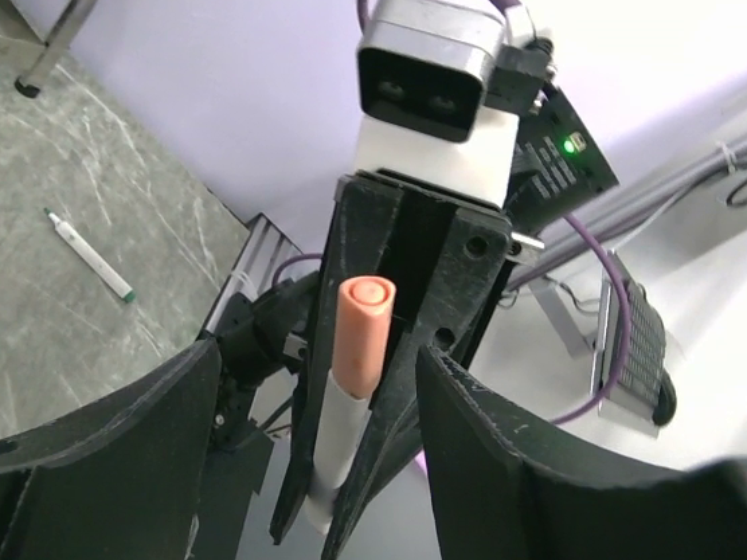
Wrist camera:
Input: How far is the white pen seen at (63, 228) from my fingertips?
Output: 418 millimeters.
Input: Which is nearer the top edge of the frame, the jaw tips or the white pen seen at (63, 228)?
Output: The white pen seen at (63, 228).
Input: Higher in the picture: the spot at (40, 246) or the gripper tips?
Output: The spot at (40, 246).
